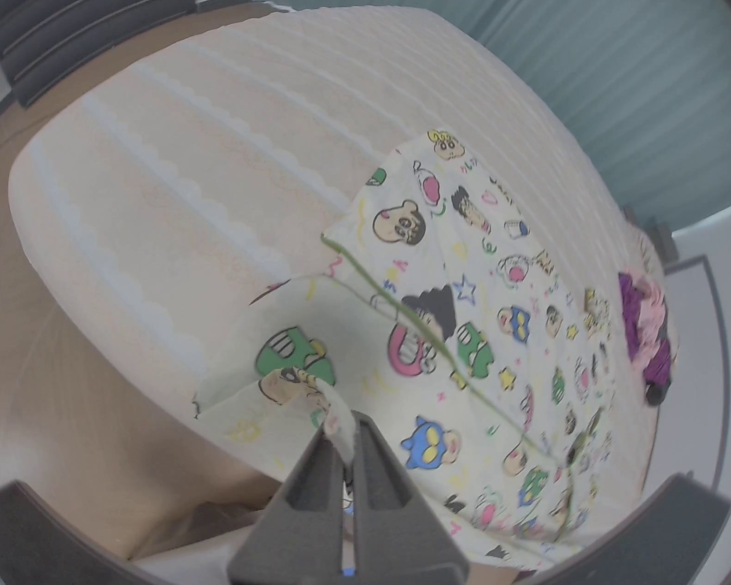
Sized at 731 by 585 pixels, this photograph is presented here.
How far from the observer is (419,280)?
18.8cm

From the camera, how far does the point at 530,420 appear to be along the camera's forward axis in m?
0.21

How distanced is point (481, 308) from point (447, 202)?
0.359 ft

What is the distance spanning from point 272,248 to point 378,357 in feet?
0.34

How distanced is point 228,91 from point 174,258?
0.19 meters

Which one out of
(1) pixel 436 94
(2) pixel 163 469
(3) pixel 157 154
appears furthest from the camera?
(1) pixel 436 94

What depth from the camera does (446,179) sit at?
23.8cm

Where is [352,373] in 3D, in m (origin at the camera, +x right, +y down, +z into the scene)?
(-0.008, 0.052, 0.148)

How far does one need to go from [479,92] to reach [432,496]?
0.68 m

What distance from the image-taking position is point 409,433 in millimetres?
154

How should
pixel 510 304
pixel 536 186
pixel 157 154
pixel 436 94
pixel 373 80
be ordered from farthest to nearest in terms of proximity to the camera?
pixel 536 186 → pixel 436 94 → pixel 373 80 → pixel 510 304 → pixel 157 154

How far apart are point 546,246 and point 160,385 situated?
45.7cm

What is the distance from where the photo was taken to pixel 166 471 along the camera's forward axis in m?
0.10

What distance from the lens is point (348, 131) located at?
0.21 m

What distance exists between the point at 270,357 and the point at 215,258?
7.5 cm

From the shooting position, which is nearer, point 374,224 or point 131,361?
point 131,361

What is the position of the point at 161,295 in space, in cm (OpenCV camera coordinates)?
(-12.7, 0.2, 11.8)

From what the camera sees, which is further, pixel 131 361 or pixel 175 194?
pixel 175 194

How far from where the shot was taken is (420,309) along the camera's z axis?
0.18 meters

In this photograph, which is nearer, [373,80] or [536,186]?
[373,80]

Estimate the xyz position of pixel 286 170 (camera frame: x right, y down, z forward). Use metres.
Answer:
(-0.064, -0.100, 0.176)

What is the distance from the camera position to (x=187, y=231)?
0.13m

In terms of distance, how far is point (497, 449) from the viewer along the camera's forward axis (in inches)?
7.36
